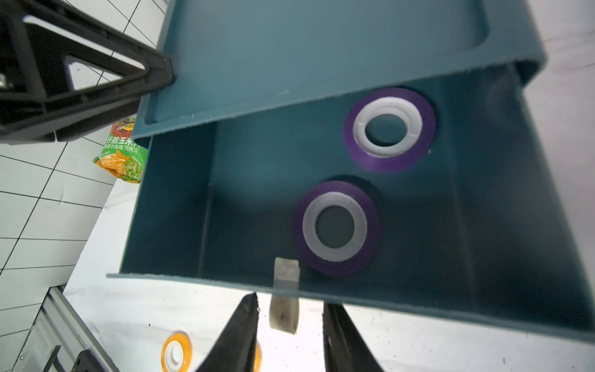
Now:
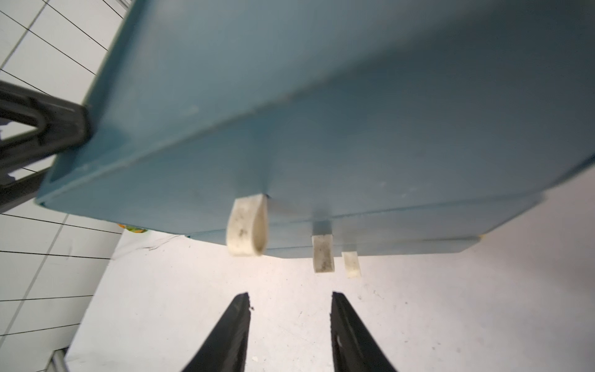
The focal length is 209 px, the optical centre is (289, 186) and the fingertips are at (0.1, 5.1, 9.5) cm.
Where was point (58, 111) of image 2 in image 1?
[156, 59]
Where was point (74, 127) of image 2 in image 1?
[165, 73]
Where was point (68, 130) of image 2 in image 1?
[162, 74]
